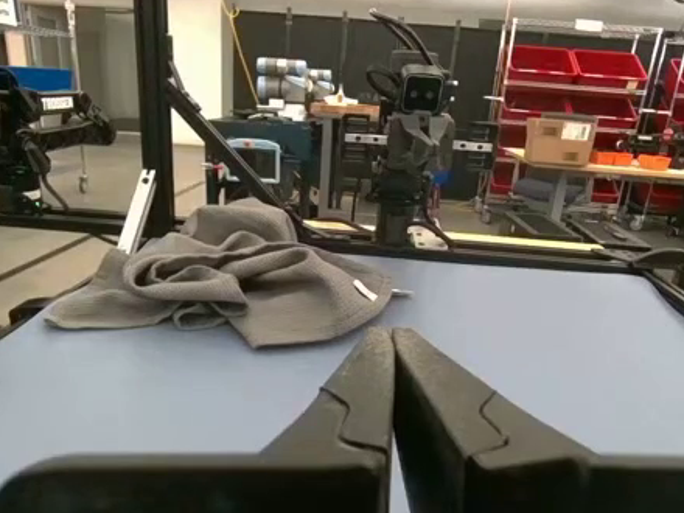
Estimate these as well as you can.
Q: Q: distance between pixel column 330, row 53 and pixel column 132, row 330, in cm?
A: 433.4 centimetres
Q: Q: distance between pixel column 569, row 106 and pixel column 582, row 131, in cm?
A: 121.2 centimetres
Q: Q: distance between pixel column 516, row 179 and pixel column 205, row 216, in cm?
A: 314.4 centimetres
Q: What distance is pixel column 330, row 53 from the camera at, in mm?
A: 4413 millimetres
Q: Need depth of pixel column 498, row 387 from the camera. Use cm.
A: 43.7 centimetres
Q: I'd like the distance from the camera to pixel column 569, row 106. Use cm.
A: 365.1 centimetres
